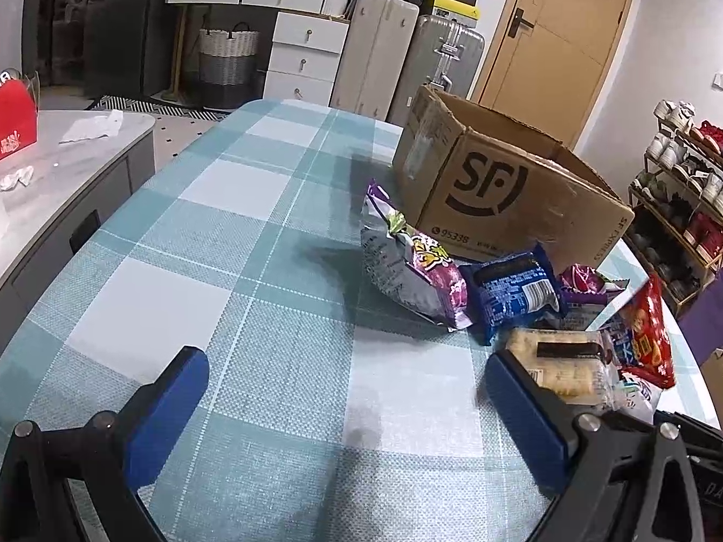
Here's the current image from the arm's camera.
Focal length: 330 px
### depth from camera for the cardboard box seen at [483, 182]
The depth is 0.254 m.

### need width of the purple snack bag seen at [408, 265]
Something like 0.050 m.

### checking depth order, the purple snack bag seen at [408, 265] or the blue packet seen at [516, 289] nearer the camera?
The purple snack bag is in front.

